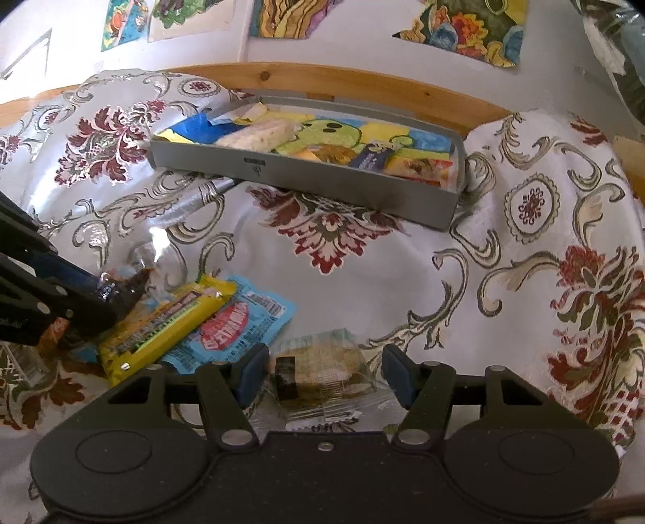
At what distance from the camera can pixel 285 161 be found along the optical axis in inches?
9.64

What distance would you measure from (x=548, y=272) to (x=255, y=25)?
25.22 inches

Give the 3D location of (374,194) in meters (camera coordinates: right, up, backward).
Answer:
(0.039, 0.068, -0.237)

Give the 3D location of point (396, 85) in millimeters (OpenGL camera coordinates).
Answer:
(111, 304, -397)

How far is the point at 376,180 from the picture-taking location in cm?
22.8

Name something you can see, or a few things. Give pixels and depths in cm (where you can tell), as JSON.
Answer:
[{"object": "clear-wrapped cracker pack", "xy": [323, 369]}, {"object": "wooden bed rail", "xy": [323, 83], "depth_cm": 42.5}, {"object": "blue pouch", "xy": [242, 322], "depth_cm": 18.9}, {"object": "yellow bar", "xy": [161, 326], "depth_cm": 16.6}]

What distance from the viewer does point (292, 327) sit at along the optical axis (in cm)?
19.5

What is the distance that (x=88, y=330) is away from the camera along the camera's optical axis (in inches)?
5.44

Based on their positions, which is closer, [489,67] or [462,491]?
[462,491]

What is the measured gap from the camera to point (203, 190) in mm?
270

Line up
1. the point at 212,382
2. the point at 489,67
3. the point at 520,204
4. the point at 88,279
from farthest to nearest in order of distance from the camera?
the point at 489,67, the point at 520,204, the point at 88,279, the point at 212,382

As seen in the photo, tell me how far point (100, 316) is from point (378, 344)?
0.173m

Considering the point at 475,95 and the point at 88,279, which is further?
the point at 475,95

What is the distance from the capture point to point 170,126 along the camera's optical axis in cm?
32.1

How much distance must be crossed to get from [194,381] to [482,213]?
0.240 meters

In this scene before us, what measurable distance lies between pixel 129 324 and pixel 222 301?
0.069 metres

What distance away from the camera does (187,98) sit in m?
0.367

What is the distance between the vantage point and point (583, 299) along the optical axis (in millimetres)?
129
